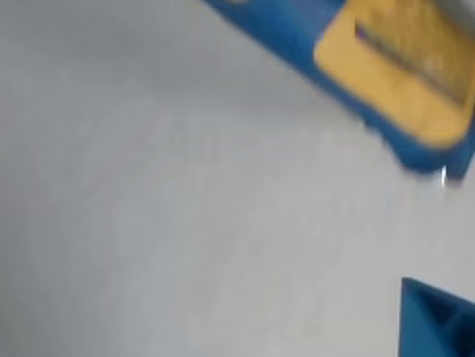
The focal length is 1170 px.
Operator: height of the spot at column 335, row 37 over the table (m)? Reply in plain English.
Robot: Measured up from the table, the spot at column 335, row 37 is at 0.026 m.
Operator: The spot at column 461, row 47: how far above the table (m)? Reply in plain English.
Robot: Measured up from the table, the spot at column 461, row 47 is at 0.020 m.
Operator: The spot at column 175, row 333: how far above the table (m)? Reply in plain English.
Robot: The spot at column 175, row 333 is 0.000 m above the table.
